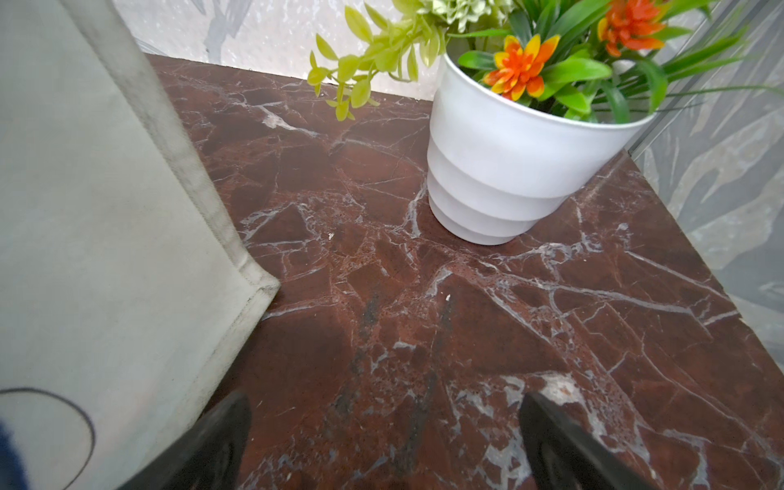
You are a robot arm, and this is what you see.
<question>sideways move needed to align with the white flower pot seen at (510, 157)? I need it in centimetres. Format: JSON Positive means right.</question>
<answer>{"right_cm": 7}</answer>
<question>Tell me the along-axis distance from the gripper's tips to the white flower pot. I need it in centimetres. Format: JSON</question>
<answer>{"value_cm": 10}</answer>
